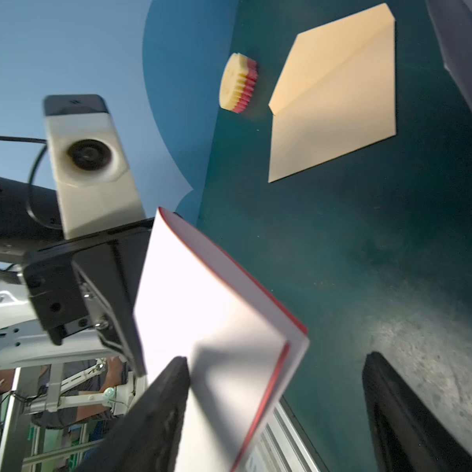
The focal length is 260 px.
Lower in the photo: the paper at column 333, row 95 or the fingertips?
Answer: the fingertips
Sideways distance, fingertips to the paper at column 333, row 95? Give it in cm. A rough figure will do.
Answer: right 8 centimetres
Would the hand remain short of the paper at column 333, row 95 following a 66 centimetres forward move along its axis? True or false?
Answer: false
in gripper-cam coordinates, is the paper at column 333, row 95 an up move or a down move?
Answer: up
